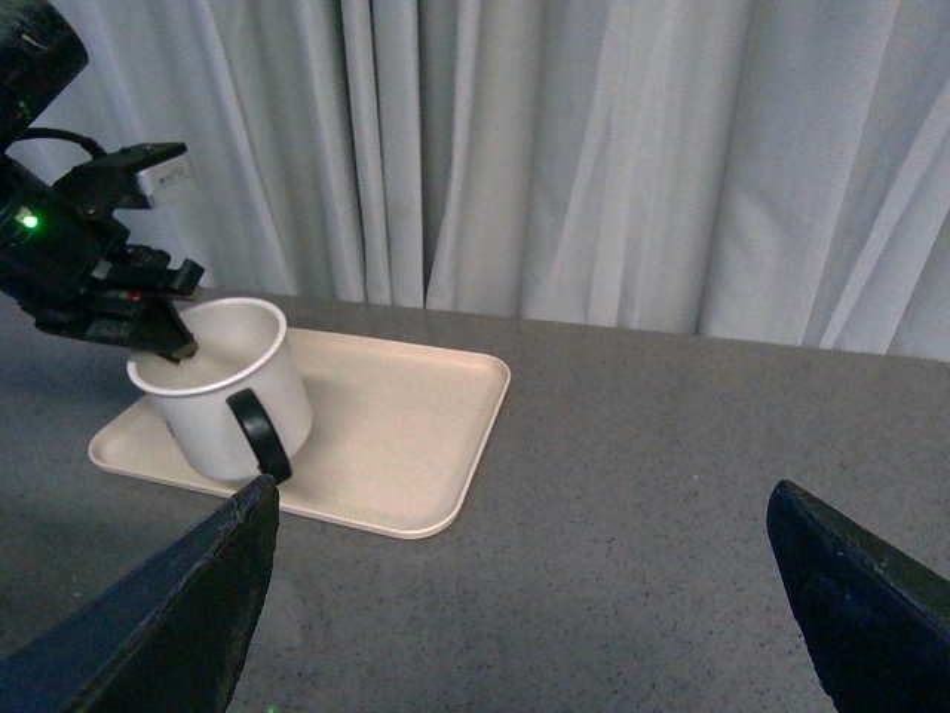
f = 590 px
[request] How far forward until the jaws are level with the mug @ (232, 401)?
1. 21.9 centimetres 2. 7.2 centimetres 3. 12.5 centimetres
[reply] 1
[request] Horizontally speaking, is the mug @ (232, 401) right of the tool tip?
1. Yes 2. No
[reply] 2
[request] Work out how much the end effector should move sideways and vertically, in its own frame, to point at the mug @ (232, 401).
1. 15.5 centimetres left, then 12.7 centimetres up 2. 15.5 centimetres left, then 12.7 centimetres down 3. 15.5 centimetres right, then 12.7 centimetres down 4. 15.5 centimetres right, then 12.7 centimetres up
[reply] 2
